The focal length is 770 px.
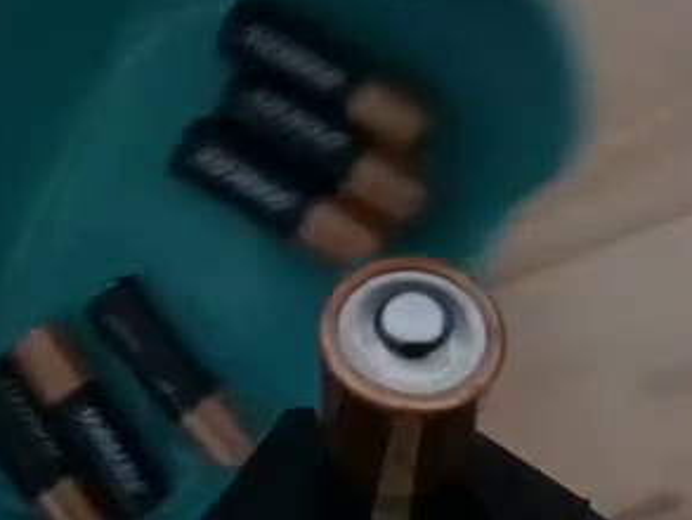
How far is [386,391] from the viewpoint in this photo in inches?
2.56

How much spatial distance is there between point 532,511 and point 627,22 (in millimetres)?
140

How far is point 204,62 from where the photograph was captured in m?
0.175

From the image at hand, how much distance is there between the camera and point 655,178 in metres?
0.180

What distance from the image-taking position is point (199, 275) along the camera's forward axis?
176 millimetres

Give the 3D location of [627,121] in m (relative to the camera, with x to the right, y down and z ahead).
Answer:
(0.064, -0.031, 0.181)

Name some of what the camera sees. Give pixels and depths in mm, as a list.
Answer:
- copper-and-black battery [402, 362]: 66 mm

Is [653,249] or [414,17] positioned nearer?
[414,17]

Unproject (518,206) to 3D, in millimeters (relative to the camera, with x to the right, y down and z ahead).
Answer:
(30, -9, 136)

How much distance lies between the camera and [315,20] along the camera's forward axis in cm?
16.4

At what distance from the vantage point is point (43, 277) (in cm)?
17.4

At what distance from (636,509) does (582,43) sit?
109 millimetres

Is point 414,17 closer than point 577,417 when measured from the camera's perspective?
Yes

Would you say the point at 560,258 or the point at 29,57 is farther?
the point at 560,258

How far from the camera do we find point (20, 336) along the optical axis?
0.562 ft

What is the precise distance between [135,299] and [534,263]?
0.091 metres

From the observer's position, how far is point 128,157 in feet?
0.574

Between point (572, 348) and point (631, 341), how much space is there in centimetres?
1.4
